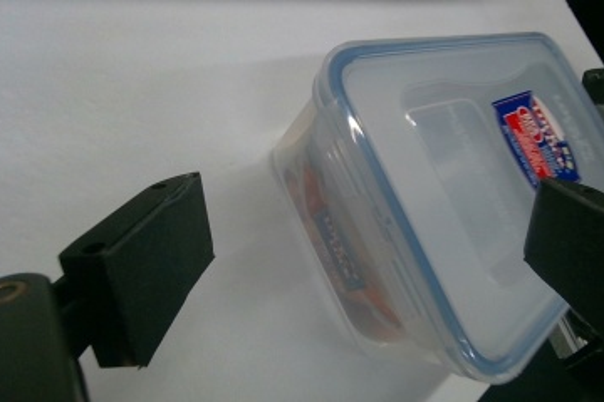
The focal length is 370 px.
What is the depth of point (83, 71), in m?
0.143
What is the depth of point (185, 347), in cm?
13.0
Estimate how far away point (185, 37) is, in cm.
17.2
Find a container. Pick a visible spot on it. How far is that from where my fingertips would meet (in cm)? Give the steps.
Where the fingertips would meet: at (360, 185), depth: about 10.8 cm
Container: at (442, 121), depth: about 13.7 cm
Forward = object depth - fingertip depth = 13.7 - 10.8 = 2.9 cm
Right of the fingertips: about 3.2 cm
Down from the fingertips: about -2.6 cm
Total distance = sqrt(forward^2 + right^2 + down^2) = sqrt(2.9^2 + 3.2^2 + (-2.6)^2) = 5.0 cm
